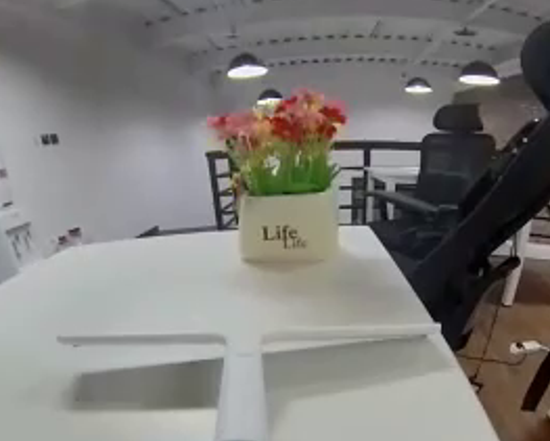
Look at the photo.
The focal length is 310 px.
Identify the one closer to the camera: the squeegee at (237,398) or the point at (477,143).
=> squeegee at (237,398)
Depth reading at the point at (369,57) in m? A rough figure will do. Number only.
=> 5.13
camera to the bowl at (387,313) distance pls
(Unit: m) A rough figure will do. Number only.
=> Not visible
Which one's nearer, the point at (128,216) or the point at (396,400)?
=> point at (396,400)
